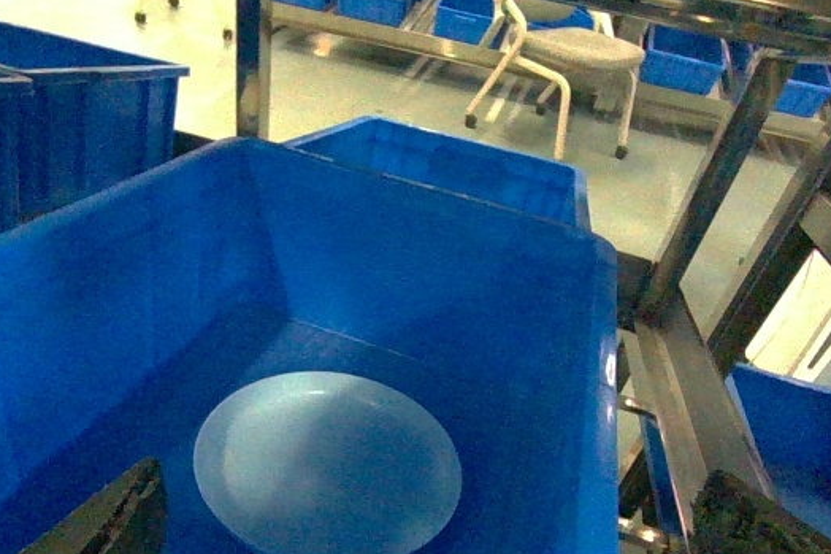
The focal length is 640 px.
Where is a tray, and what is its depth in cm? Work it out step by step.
Location: (327, 467)
Edges: (194, 473), (462, 473)
Size in pixels = 462 - 194 = 268 px
True size ~ 18.6 cm
Depth = focal length * true size / size in pixels = 640 * 18.6 / 268 = 44.4 cm
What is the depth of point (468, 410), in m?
0.551
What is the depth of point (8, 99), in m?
0.678
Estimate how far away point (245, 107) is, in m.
0.965
